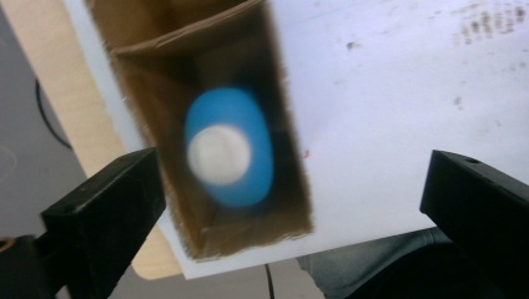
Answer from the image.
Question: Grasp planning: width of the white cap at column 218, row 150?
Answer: 3.3cm

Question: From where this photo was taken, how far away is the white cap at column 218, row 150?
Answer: 13.6cm

